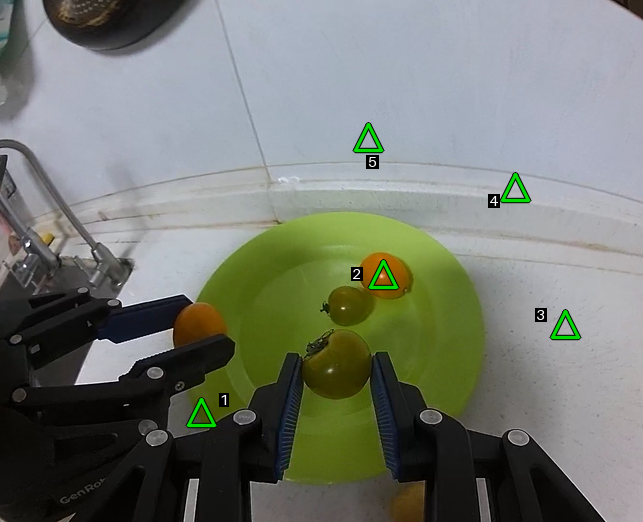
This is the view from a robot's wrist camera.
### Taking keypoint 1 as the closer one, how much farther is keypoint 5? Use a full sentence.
The depth offset of keypoint 5 relative to keypoint 1 is 10.4 centimeters.

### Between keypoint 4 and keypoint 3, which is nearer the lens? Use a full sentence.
Of keypoint 3 and keypoint 4, the lower depth value goes to keypoint 3.

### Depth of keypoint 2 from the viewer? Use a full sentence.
In this image, the depth of keypoint 2 is roughly 19.1 centimeters.

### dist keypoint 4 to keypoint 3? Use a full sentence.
From keypoint 4 to keypoint 3 it is 12.7 centimeters.

